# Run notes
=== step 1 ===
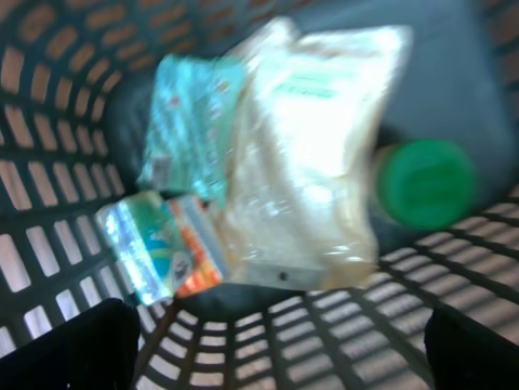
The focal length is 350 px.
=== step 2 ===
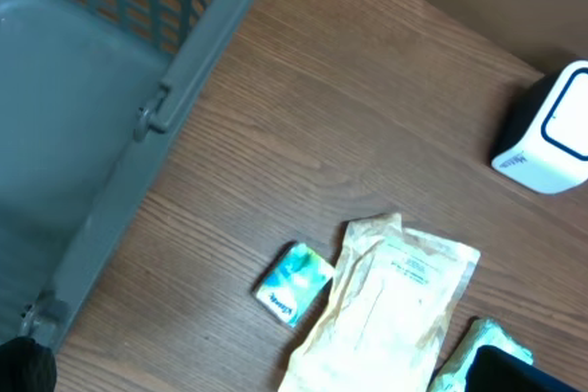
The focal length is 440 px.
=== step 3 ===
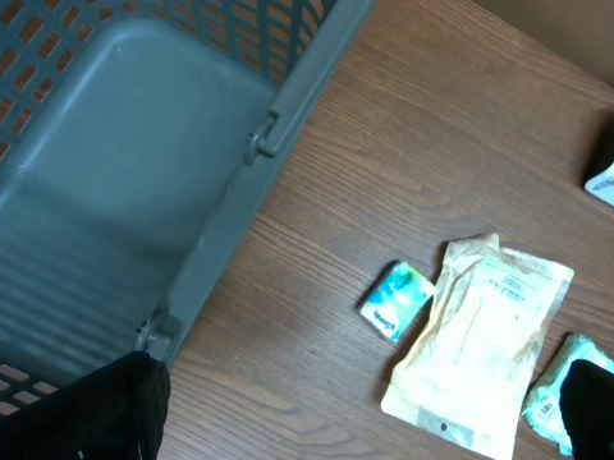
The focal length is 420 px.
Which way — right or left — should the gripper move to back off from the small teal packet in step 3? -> left
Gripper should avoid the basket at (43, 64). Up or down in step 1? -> down
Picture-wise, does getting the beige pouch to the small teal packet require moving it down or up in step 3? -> up
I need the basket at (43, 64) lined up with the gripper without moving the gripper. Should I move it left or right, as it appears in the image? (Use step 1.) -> right
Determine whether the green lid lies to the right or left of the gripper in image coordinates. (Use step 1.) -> right
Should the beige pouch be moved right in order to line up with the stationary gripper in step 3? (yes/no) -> no
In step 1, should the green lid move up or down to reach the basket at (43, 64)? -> up
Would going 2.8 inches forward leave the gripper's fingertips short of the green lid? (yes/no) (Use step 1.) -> yes
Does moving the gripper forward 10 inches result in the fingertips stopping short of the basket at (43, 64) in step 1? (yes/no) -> no
